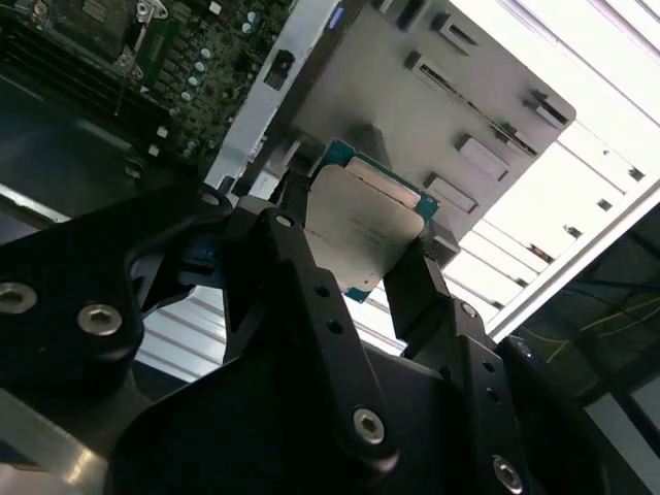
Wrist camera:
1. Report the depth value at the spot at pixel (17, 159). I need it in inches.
Approximately 11.1 in
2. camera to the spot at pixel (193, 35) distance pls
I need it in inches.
Approximately 13.4 in
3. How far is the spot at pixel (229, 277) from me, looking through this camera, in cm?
Approximately 10.8 cm
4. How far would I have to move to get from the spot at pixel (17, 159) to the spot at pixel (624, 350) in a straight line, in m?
Approximately 1.936 m
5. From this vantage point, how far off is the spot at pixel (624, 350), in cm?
Approximately 156.9 cm
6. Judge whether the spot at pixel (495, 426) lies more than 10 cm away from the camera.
Nope
